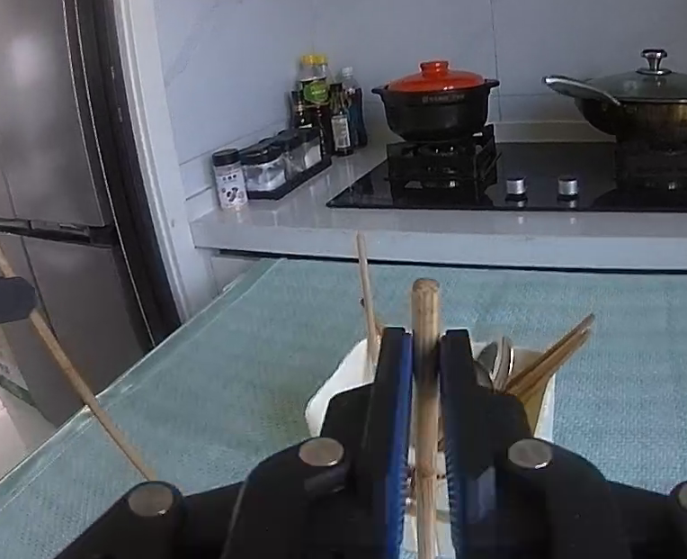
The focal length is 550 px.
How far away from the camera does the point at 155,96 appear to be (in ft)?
2.932

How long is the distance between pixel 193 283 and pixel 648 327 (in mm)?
795

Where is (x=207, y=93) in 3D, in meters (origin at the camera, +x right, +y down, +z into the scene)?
(-0.275, -0.354, 1.019)

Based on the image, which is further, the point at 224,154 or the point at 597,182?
the point at 224,154

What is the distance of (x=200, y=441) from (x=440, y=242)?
0.450 metres

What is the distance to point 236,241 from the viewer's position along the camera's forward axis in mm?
992

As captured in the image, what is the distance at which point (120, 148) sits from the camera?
0.924 metres

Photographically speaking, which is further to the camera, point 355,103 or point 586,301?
point 355,103

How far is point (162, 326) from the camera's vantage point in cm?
109.0

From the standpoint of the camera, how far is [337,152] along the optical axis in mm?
1312

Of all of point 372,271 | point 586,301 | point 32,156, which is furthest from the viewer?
point 32,156

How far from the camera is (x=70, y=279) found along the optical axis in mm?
1214

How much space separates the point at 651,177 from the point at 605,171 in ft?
0.365

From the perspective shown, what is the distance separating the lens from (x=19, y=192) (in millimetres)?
1190

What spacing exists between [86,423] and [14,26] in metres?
0.898

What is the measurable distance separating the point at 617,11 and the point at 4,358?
225.4 centimetres

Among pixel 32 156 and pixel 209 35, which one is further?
pixel 32 156

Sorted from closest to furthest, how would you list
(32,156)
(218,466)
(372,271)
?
(218,466) → (372,271) → (32,156)

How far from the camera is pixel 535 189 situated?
88.9 cm

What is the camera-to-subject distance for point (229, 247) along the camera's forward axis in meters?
1.004

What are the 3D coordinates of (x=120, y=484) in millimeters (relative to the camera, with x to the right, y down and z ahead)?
(-229, 212, 505)

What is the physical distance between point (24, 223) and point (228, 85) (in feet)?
2.147

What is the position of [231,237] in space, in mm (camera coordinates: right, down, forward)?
(-204, -73, 993)
